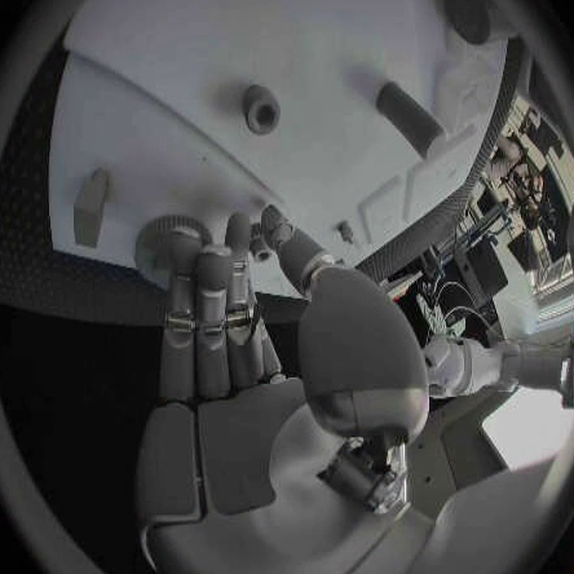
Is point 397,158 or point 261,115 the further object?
point 397,158

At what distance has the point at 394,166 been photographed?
0.414 ft

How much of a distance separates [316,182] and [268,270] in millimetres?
111

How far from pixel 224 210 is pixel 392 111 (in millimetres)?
111

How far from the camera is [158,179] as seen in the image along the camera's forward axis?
0.070 metres

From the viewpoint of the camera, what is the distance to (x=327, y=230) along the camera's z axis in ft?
0.599

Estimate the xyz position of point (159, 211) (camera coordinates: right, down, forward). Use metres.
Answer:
(-0.079, -0.037, 0.086)

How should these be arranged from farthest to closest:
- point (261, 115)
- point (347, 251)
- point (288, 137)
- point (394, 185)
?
point (347, 251), point (394, 185), point (288, 137), point (261, 115)

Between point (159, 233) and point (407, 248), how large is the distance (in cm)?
51.8

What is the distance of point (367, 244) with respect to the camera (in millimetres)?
260

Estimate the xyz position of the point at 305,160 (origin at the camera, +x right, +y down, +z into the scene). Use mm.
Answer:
(11, -59, 90)

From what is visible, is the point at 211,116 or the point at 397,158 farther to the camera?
the point at 397,158

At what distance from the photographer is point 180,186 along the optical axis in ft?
0.266

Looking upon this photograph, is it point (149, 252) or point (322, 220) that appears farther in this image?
point (322, 220)

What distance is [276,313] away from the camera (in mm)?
380

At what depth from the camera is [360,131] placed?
82 millimetres

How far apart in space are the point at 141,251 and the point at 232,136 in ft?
0.274

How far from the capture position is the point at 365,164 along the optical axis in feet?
0.382

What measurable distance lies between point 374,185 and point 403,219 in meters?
0.123

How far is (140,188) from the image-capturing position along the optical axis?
0.224 feet

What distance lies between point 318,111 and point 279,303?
0.913 feet

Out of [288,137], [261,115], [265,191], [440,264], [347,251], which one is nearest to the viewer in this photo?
[261,115]

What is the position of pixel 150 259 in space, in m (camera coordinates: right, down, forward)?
(-0.093, -0.015, 0.095)
